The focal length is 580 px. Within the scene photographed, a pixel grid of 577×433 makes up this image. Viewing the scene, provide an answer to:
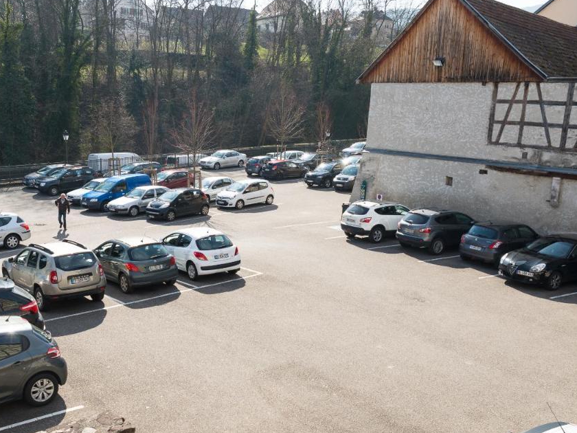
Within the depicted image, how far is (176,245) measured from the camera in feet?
58.1

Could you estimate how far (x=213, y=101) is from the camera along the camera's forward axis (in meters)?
58.8

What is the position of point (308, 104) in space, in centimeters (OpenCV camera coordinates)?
(208, -1176, 6189)

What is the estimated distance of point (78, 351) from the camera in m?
11.5

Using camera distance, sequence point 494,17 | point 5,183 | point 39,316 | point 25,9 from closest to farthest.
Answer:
point 39,316 < point 494,17 < point 5,183 < point 25,9

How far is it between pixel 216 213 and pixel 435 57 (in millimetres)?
12222

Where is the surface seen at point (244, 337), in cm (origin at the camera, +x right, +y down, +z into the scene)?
(-97, 264, 1252)

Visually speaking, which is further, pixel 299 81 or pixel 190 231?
pixel 299 81

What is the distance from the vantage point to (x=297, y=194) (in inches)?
1346

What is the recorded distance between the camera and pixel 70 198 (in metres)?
29.8

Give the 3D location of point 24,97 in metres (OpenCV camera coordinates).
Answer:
(-20.91, -9.44, 44.94)

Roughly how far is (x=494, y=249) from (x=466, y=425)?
35.7 feet

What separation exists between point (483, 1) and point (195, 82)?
127 ft

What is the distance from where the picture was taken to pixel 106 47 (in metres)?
53.8

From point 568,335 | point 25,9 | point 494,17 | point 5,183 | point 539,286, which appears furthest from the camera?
point 25,9

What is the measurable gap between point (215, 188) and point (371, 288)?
16.6 meters

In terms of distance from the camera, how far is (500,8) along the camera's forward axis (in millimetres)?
24678

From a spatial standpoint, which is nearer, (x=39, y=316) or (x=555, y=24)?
(x=39, y=316)

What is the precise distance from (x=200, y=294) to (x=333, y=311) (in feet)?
12.3

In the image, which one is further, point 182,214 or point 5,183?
point 5,183

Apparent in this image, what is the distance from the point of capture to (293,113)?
2092 inches

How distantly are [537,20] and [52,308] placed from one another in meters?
22.9

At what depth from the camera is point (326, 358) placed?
1156 centimetres
